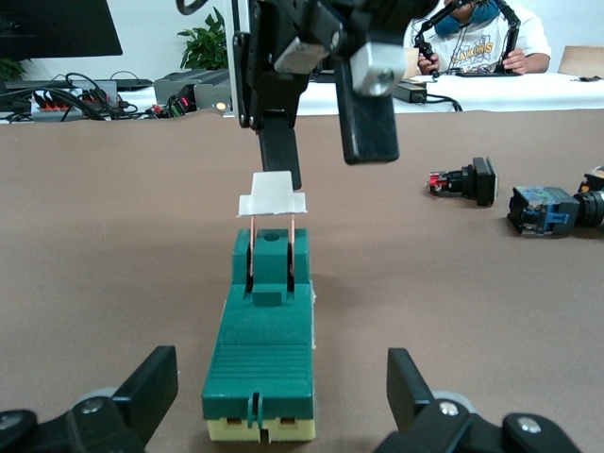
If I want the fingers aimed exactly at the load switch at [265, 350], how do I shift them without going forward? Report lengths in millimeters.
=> left: 7 millimeters / up: 11 millimeters
